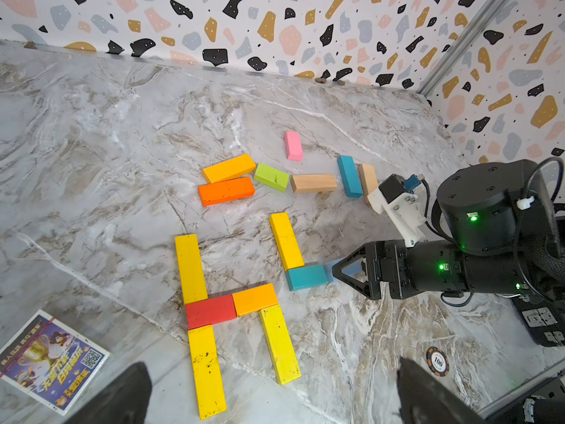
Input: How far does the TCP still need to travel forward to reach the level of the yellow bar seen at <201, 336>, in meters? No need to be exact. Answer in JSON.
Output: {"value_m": 0.16}
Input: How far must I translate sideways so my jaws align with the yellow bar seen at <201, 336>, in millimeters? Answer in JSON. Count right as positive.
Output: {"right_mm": -87}
